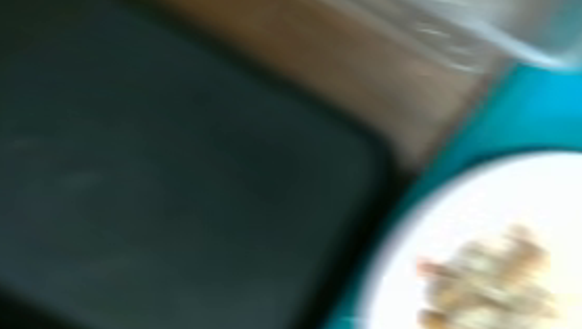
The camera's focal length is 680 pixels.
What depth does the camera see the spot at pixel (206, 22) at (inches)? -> 12.8 inches
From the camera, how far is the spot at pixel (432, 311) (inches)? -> 12.7 inches
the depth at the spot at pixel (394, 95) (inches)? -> 12.7 inches
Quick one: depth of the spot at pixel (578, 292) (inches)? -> 12.2 inches
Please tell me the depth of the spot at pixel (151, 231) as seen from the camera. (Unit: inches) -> 13.4 inches
